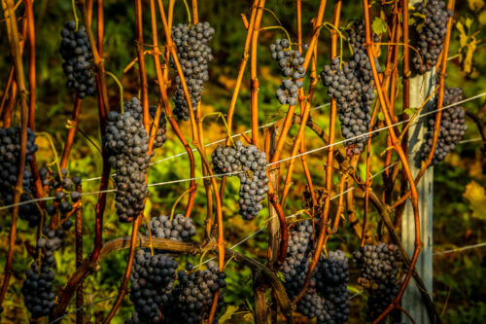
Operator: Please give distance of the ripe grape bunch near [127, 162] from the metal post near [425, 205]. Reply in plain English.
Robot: ~0.64 m
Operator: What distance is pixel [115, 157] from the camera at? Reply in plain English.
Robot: Maybe 1.03 m.
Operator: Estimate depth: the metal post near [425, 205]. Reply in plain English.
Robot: The camera is 1.42 m from the metal post near [425, 205].
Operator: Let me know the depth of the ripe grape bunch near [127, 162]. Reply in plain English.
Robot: It's about 1.03 m away.
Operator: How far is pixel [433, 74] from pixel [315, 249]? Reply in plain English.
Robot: It's about 0.40 m.
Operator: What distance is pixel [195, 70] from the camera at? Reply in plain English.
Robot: Its depth is about 1.14 m.
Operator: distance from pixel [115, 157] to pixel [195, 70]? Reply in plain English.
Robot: Approximately 0.20 m.
